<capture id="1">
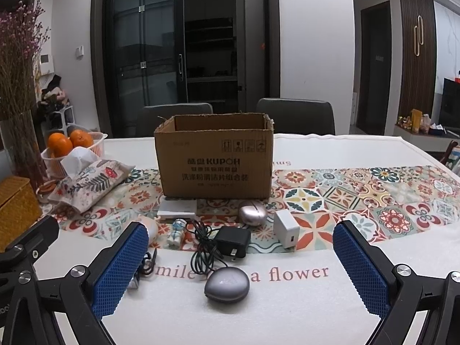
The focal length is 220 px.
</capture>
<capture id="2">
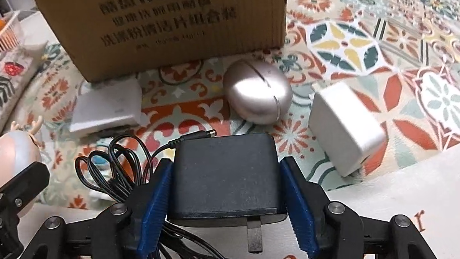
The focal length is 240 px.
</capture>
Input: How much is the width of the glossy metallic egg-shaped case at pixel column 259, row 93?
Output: Looks like 2.3 in.
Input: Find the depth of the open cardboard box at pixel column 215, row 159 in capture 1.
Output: I'd say 16.5 in.
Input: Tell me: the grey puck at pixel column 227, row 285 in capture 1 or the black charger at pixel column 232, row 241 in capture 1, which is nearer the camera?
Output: The closer one is the grey puck.
